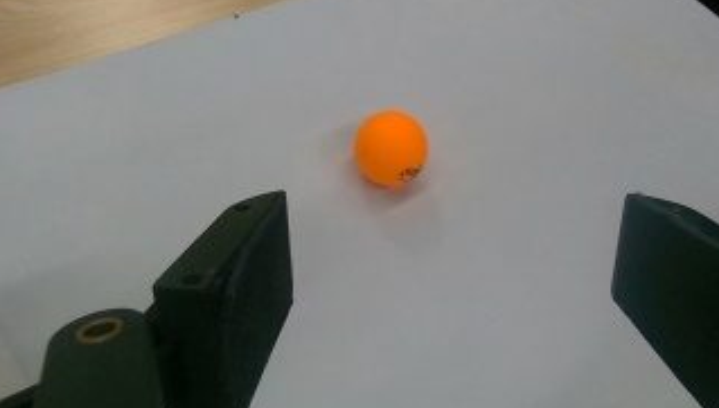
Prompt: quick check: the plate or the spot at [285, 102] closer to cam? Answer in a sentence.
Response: This photo doesn't show any plate.

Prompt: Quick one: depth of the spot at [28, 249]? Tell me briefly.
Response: Around 9.2 inches.

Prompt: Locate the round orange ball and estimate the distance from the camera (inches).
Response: [393, 149], 10.0 inches

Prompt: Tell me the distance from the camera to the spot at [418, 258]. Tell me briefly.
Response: 10.2 inches.

